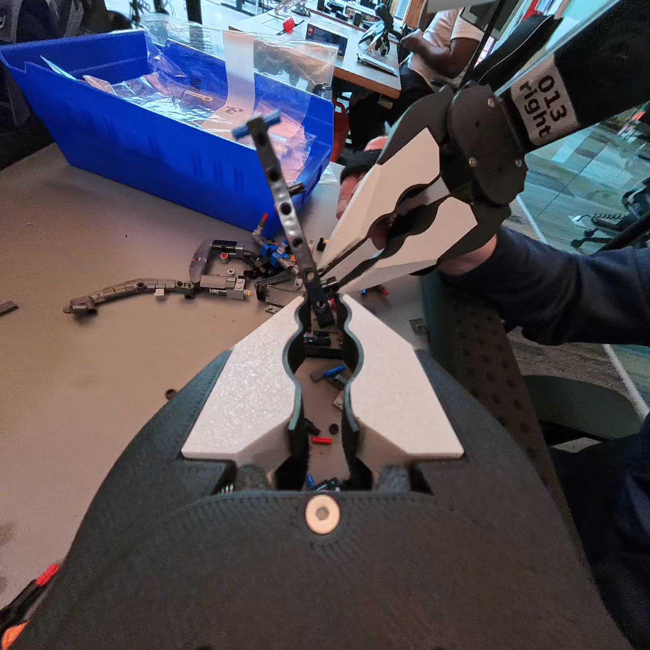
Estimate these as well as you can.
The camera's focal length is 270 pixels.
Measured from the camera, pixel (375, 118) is 155 centimeters away.
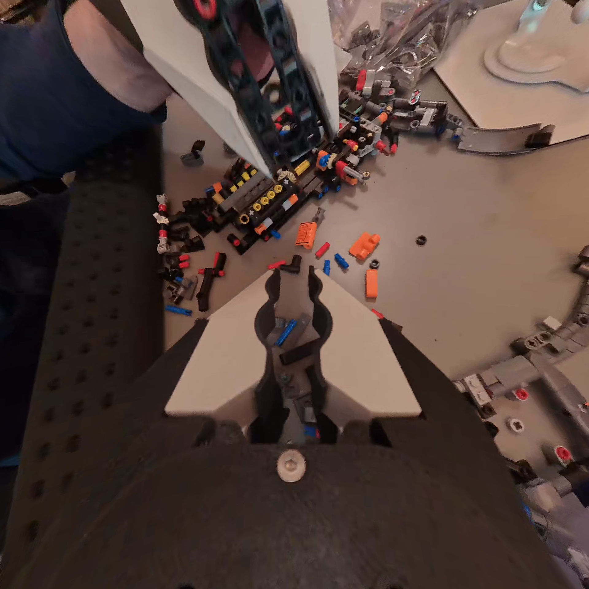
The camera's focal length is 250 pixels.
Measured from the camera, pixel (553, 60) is 24 centimeters away.
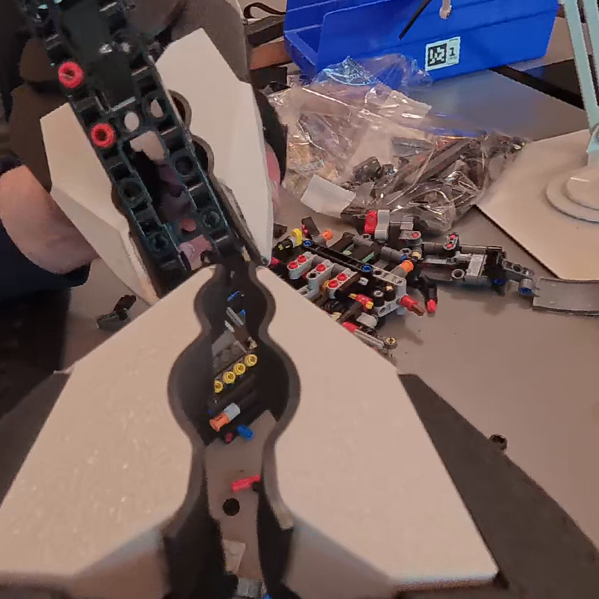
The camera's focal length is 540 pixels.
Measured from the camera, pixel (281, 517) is 7 centimeters away.
